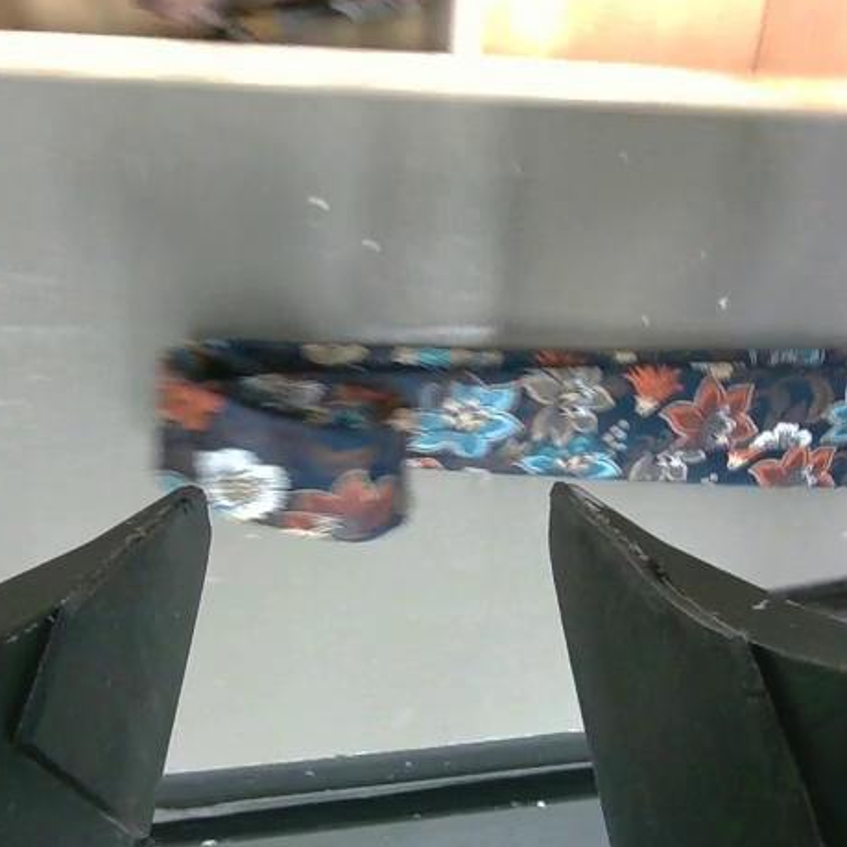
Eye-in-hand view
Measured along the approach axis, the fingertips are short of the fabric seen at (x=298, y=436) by 3cm.
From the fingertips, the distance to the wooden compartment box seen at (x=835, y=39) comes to 18cm.
